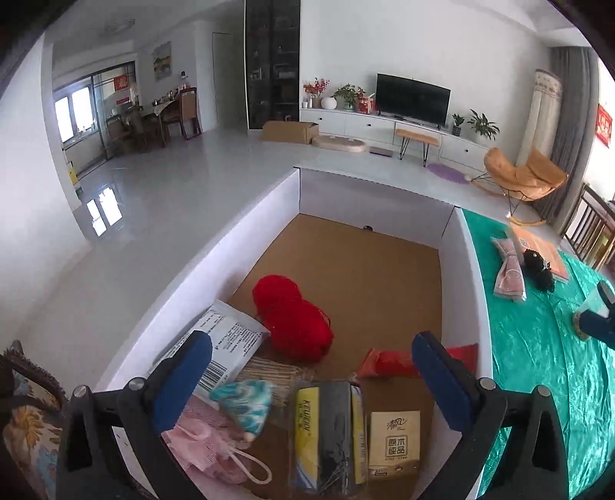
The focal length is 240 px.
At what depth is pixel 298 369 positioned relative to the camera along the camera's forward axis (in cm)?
23.2

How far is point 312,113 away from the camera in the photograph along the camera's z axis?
8.178ft

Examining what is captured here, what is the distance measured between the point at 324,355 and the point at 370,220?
264mm

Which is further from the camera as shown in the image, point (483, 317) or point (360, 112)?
point (360, 112)

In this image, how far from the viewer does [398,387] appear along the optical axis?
221mm

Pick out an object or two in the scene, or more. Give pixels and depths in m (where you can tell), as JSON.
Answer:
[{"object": "box floor", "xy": [365, 262], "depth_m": 0.364}, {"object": "green tablecloth", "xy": [538, 346]}, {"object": "yellow-and-black pack", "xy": [327, 435], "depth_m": 0.160}, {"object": "teal cloth", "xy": [246, 404], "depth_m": 0.171}, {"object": "pink mesh sponge", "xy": [204, 439]}, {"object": "red yarn ball", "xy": [292, 319], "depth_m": 0.231}]

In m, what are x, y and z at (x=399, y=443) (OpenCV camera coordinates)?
(0.077, 0.157, 0.154)

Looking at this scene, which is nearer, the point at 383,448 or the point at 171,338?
the point at 383,448

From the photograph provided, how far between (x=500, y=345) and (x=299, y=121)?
9.543ft

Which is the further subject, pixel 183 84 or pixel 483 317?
pixel 183 84

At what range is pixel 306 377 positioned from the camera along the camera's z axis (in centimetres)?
22.7

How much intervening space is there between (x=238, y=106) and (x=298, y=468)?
428.9 cm

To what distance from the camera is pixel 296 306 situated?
0.786ft

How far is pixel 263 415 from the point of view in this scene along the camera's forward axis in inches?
6.72

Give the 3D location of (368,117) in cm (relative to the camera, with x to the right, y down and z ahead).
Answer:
(65.4, -169.3, 228.5)

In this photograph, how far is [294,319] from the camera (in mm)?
230

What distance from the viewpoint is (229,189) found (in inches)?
70.77

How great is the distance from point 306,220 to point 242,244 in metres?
0.166
